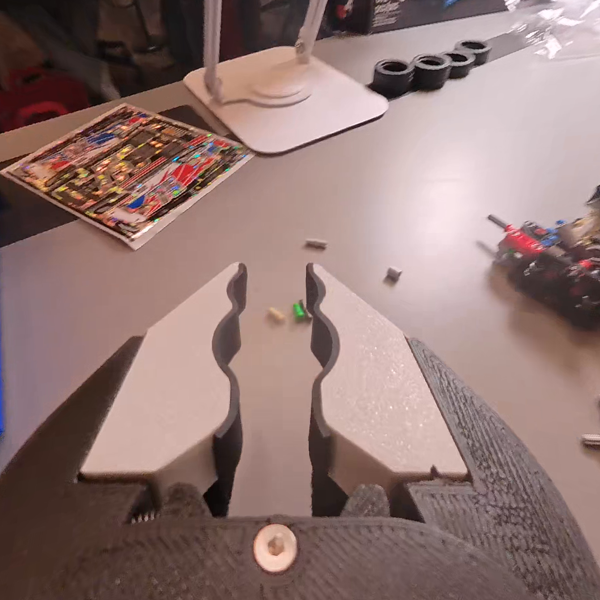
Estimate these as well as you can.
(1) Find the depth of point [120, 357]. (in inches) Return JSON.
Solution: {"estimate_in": 3.4}
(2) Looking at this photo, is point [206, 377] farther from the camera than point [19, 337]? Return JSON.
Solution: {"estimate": false}
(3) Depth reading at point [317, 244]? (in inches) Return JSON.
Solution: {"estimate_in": 10.9}
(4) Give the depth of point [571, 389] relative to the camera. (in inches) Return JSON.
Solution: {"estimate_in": 8.4}
